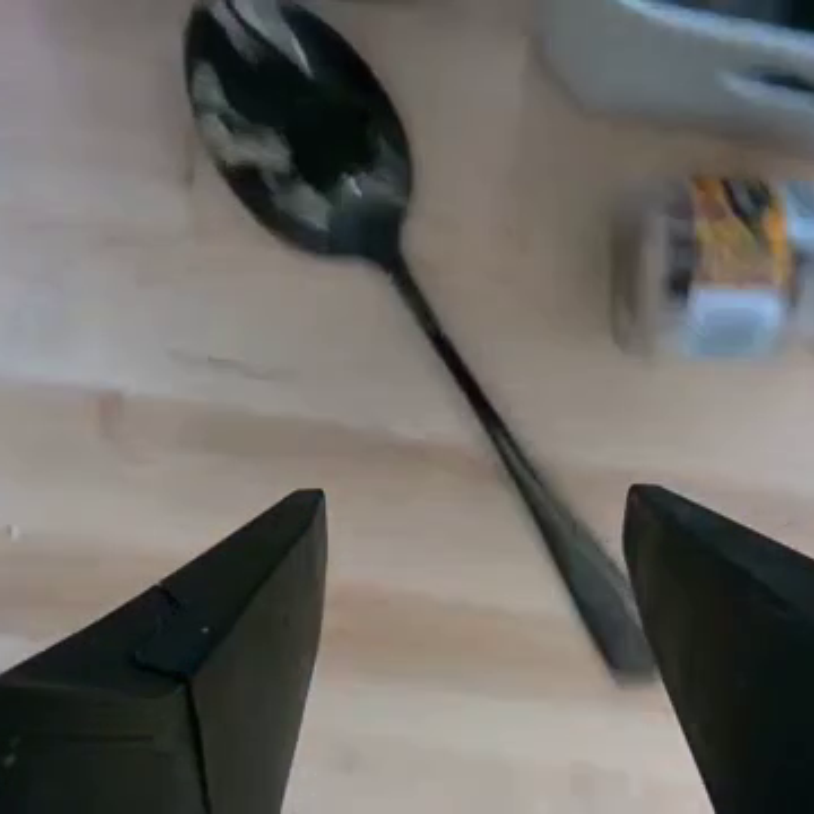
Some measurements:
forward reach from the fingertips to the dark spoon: 83mm.
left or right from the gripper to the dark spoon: Left.
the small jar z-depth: 150mm.
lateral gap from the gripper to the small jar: 58mm right.
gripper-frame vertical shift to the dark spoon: 53mm up.
